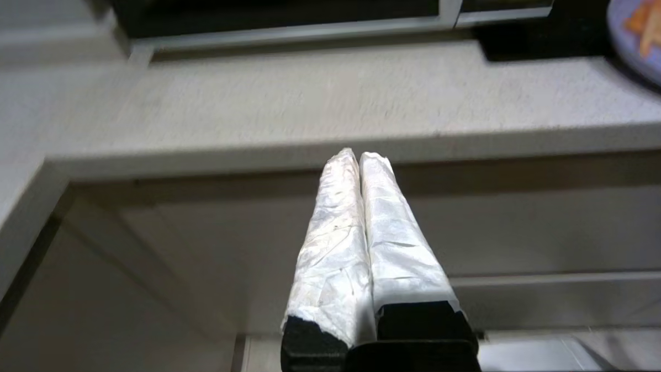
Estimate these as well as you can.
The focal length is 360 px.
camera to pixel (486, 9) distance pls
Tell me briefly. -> The depth at pixel (486, 9) is 38.7 cm.
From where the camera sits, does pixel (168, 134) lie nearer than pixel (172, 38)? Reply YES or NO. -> YES
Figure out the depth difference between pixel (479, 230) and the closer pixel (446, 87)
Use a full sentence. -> With pixel (446, 87) set to zero depth, pixel (479, 230) sits at 13.7 cm.
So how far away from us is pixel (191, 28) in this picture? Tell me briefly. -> Pixel (191, 28) has a depth from the camera of 41.8 cm.
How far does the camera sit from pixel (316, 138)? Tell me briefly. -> The distance from the camera to pixel (316, 138) is 34.4 cm.
